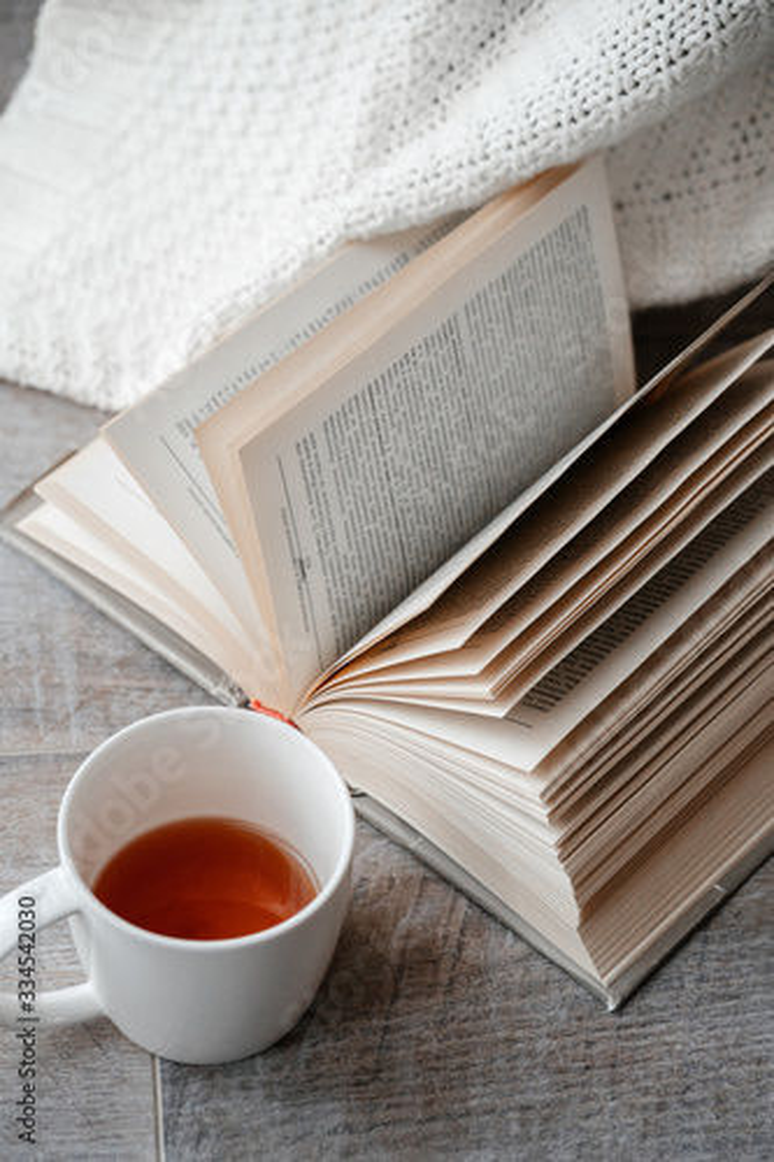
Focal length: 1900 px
How far away does the rim of mug located at (226, 940) sit from the point where this was shot, in centimetres? Round it.
54 cm.

Is distance camera to the book page located at (433, 431) smaller than 50 cm?
No.

Quick one: depth of the amber colored tea located at (205, 879), in centimetres? Round it.
58 cm.

What depth does the camera see the spot at pixel (640, 528) at, in centimetres? Round it.
63 cm.

What's the distance to the spot at pixel (335, 431) from the camera position, in centimetres? Round it.
63 cm.

dist the rim of mug located at (226, 940) to the amber colored tea located at (205, 879), in centimetres? Round it.
4 cm.

From where this photo was taken, how far away is the spot at pixel (177, 582), in centimetres? Round it.
67 cm.

